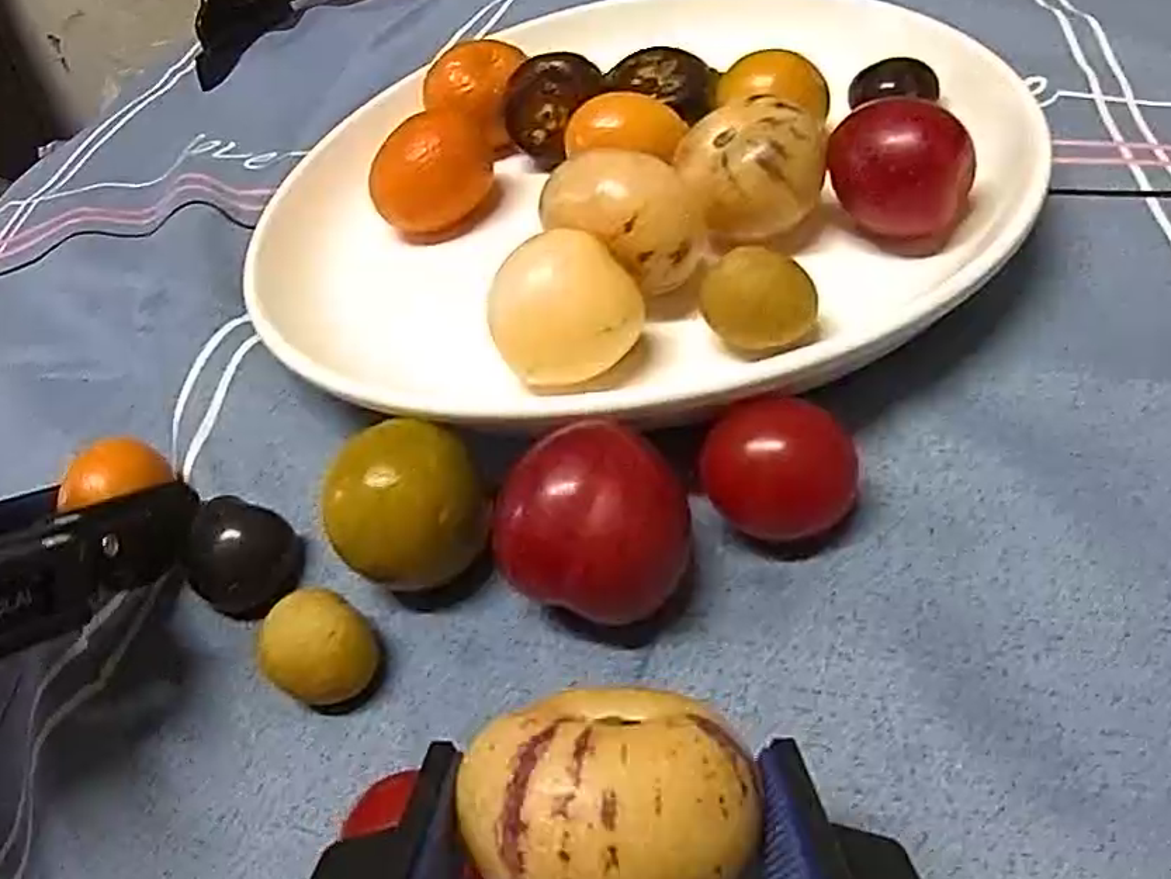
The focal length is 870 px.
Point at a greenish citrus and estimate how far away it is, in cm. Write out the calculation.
Pixel: (402, 504)
Edge pixels: (373, 425), (431, 592)
Size in pixels = √((431 - 373)² + (592 - 425)²) = 177 px
Actual size ≈ 3.8 cm
Distance = focal length × actual size / size in pixels = 870 × 3.8 / 177 = 18.7 cm
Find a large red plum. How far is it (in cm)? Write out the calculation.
Pixel: (592, 522)
Edge pixels: (502, 485), (692, 556)
Size in pixels = √((692 - 502)² + (556 - 485)²) = 203 px
Actual size ≈ 3.8 cm
Distance = focal length × actual size / size in pixels = 870 × 3.8 / 203 = 16.3 cm
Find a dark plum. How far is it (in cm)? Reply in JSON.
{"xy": [241, 553], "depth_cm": 19.7}
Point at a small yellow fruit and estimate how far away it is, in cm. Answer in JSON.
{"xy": [318, 649], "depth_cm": 17.2}
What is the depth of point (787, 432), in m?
0.168
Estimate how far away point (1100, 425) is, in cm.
17.8
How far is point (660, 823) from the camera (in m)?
0.101
